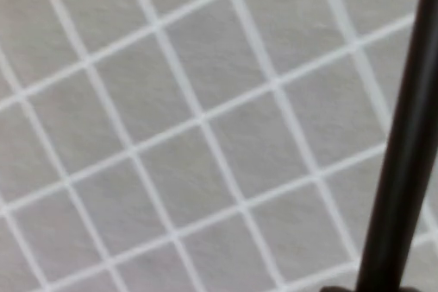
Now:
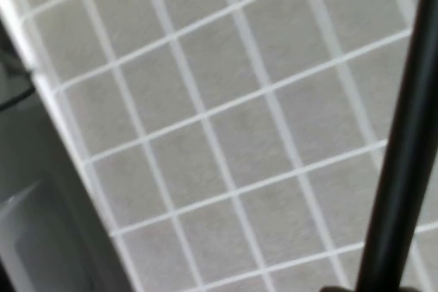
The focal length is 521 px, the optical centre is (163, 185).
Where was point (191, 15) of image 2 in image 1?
out of view
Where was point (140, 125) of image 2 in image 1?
out of view
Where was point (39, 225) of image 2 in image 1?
out of view
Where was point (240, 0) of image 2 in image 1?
out of view
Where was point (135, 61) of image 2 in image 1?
out of view
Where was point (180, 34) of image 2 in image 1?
out of view
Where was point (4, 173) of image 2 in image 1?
out of view
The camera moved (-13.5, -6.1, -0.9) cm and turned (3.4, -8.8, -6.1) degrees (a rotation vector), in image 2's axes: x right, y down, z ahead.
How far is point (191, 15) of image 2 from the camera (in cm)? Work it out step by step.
In image 1: out of view, so can't triangulate
Depth by eye ≈ 34.0 cm
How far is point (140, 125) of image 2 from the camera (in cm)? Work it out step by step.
In image 1: out of view, so can't triangulate
Depth by eye ≈ 36.7 cm
